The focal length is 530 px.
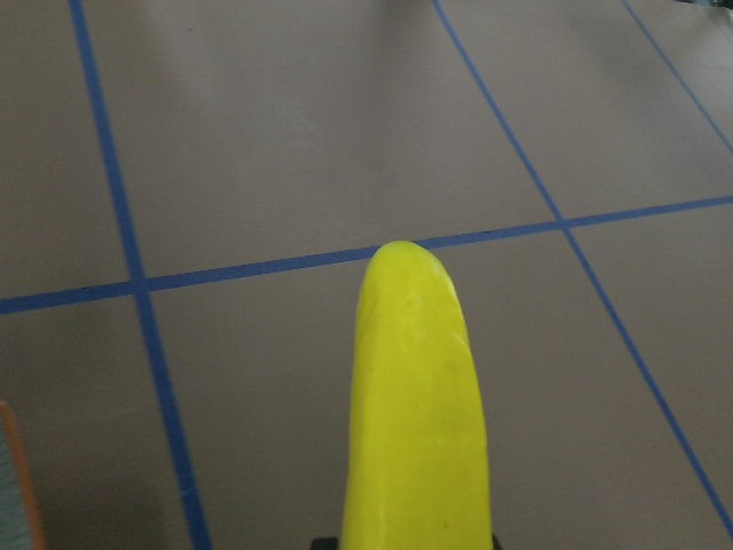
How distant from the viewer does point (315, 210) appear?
1.435ft

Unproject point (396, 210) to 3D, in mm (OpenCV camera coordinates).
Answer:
(26, -59, 467)

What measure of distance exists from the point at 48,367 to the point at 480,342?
1.007 feet

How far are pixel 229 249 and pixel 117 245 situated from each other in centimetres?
7.6

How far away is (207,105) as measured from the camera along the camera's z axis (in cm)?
44.7

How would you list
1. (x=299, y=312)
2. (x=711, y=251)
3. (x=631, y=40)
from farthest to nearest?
(x=631, y=40) > (x=711, y=251) > (x=299, y=312)

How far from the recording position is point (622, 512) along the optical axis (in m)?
0.410

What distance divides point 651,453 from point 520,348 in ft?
0.460

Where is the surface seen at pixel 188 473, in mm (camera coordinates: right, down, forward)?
(-107, 118, 319)

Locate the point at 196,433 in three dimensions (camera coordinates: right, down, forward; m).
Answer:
(-0.106, 0.097, 0.330)

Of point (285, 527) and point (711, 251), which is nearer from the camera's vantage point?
point (285, 527)

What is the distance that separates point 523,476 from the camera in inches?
15.56

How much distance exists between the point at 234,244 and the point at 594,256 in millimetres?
352

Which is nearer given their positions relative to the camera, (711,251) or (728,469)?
(728,469)

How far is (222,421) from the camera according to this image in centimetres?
33.9

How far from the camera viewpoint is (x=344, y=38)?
547 mm

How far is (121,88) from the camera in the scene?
42.5 cm

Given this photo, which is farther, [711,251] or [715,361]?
[711,251]

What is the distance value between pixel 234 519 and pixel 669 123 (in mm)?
703

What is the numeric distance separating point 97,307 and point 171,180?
4.47 inches

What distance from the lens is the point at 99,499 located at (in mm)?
298

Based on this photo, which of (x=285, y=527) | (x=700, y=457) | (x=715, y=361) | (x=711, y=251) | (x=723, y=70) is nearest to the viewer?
(x=285, y=527)

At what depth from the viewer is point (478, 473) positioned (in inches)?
5.68
